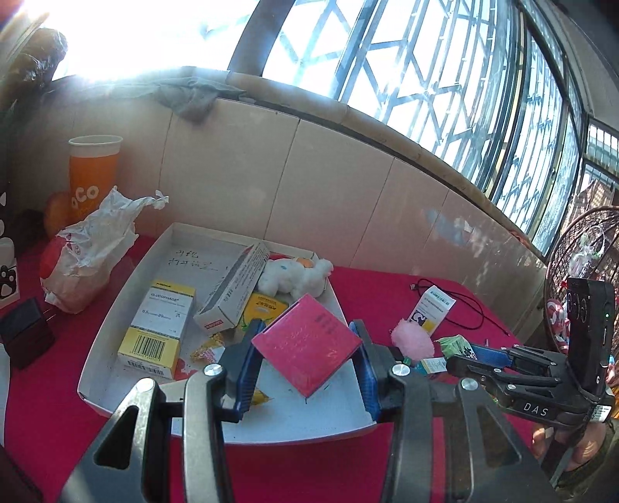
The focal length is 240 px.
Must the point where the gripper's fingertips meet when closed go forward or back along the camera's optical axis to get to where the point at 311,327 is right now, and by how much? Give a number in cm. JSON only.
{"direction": "back", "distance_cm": 3.7}

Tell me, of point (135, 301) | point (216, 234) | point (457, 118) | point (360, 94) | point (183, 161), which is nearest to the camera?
point (135, 301)

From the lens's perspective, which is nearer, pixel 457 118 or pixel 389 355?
pixel 389 355

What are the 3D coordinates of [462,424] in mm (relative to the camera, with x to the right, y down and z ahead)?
(47, 49, 48)

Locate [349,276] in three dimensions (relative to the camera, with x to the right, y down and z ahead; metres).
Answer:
(0.085, 0.030, 0.472)

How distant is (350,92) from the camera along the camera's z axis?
0.503 meters

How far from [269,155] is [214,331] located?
10.60 inches

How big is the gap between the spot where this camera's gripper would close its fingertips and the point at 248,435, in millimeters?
127

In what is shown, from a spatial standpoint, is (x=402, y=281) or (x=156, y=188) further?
(x=402, y=281)

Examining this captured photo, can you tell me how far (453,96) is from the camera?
22.56 inches

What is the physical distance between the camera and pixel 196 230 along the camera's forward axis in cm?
35.1

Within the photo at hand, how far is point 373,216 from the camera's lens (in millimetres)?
462

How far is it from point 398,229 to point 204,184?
40.3 cm

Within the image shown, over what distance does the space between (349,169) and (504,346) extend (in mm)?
549

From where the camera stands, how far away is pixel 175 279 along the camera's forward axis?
290 millimetres

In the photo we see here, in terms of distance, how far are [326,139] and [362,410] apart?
383 mm

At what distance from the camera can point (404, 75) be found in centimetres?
50.8

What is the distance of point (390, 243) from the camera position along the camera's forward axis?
1.689ft

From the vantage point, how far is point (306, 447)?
165 millimetres

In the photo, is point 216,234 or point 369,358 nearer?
point 369,358

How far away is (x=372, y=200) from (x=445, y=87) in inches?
23.89

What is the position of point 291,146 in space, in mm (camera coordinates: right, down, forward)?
(-24, -183, 348)

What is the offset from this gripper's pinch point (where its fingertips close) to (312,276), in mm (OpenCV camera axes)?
(7, -15, 187)

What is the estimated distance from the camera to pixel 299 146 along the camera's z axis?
0.351 metres

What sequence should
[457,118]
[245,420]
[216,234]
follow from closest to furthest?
[245,420] → [216,234] → [457,118]

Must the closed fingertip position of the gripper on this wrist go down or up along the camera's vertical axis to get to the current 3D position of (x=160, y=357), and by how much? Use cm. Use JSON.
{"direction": "down", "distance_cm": 4.9}

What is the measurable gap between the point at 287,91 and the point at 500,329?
742mm
